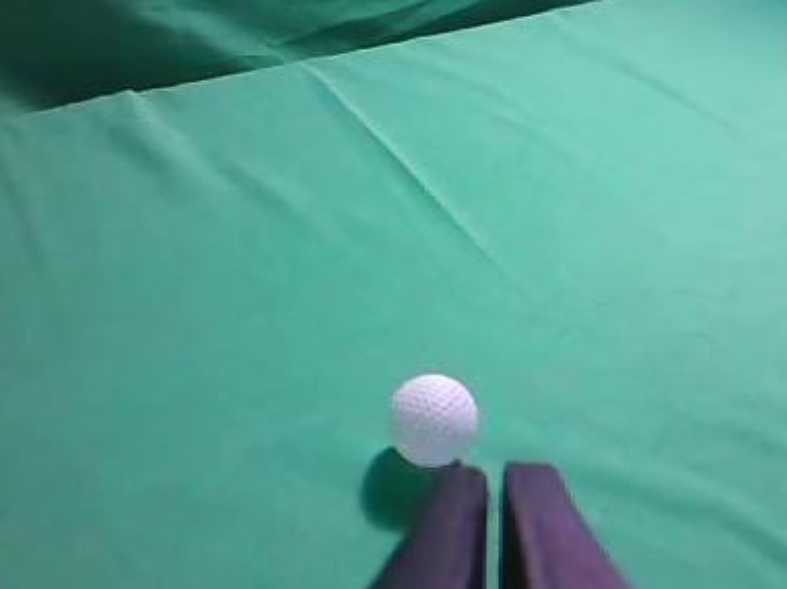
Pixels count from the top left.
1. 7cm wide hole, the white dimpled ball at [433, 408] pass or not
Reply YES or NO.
YES
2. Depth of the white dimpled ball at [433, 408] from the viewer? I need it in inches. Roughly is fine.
17
